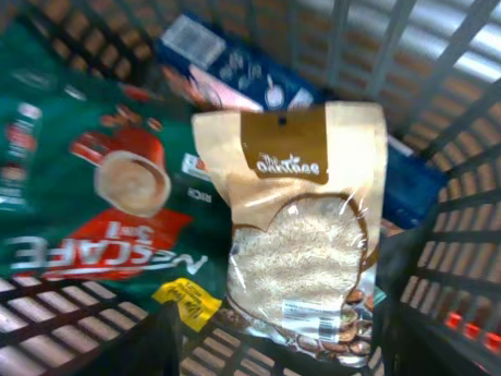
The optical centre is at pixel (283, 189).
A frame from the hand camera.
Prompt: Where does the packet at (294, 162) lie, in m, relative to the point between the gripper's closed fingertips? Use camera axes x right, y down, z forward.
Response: (0.009, -0.056, 0.193)

